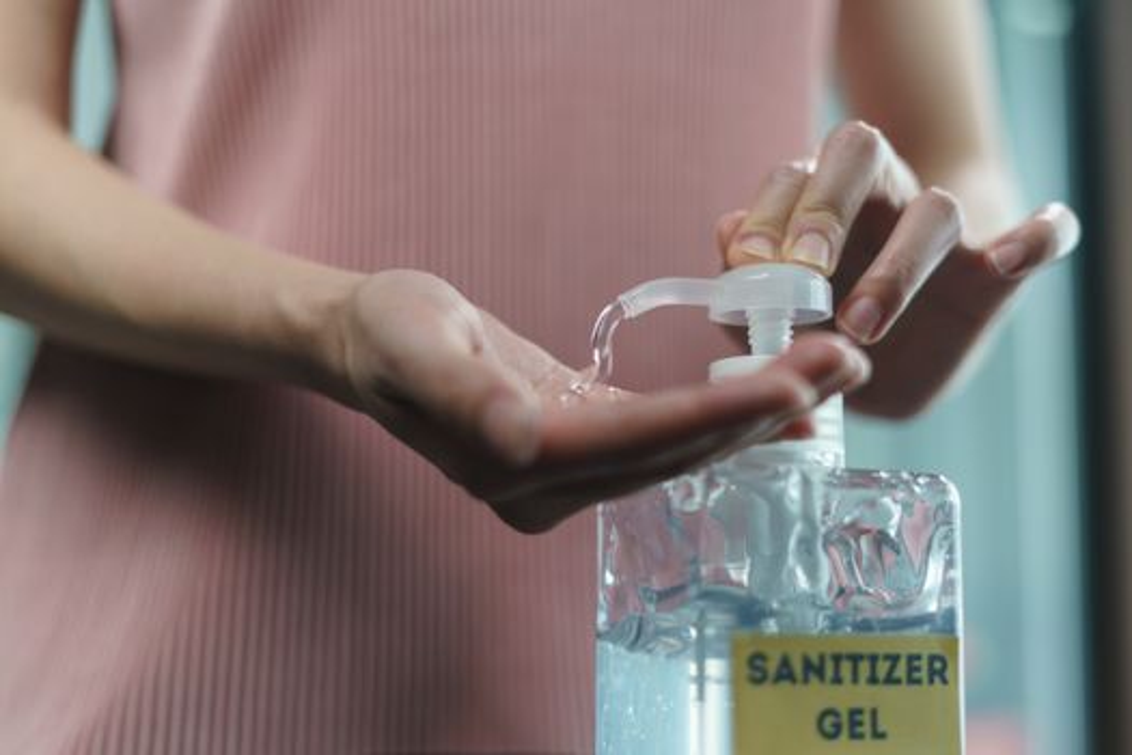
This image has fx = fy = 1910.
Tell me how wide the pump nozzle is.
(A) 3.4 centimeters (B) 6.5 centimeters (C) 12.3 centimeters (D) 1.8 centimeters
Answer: A
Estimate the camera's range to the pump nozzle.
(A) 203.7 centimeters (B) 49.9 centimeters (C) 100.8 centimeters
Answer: B
